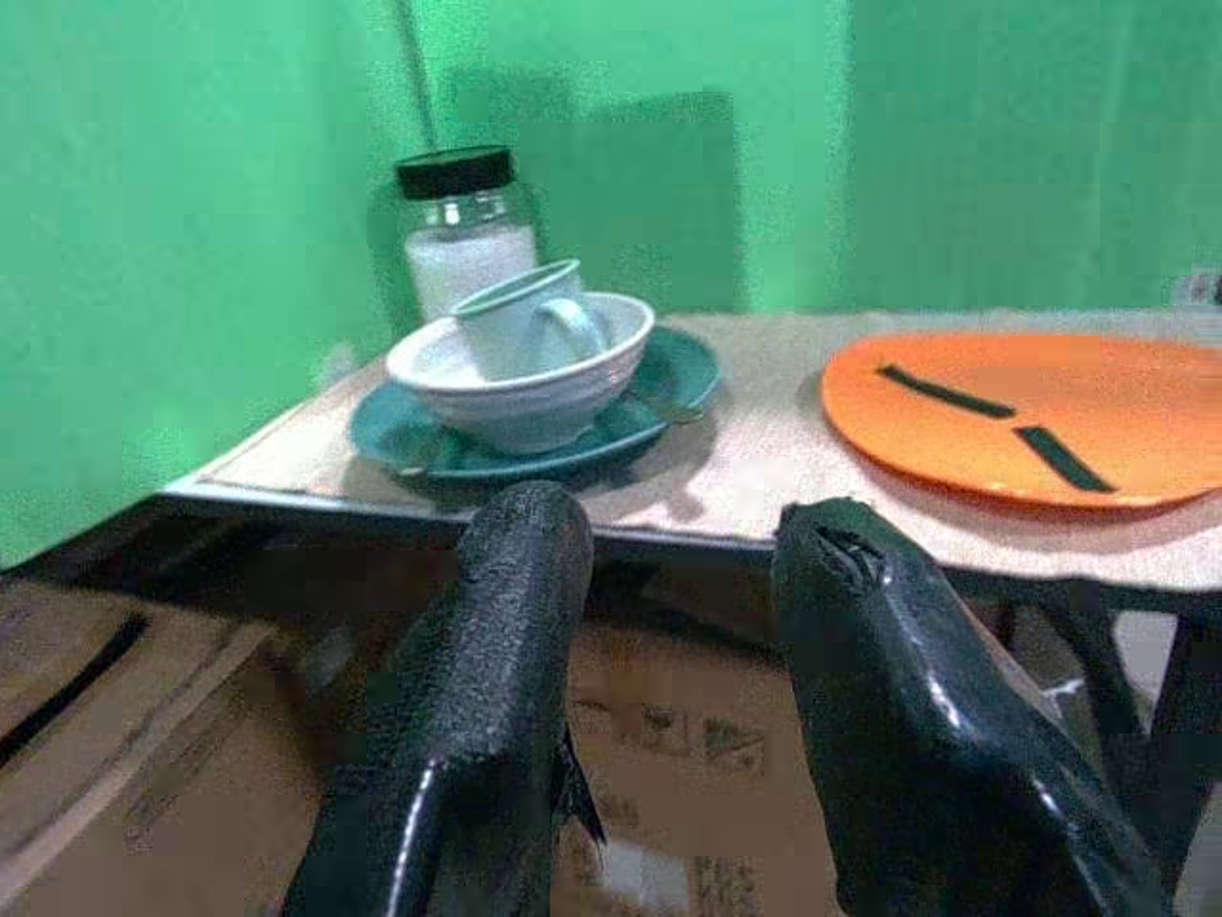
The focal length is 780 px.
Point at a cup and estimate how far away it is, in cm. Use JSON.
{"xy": [527, 325], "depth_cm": 42.2}
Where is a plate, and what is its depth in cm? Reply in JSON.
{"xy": [676, 371], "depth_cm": 49.8}
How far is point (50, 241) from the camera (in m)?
0.44
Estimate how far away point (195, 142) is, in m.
0.51
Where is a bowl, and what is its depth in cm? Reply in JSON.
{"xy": [524, 415], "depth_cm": 40.9}
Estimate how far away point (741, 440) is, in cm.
45.5
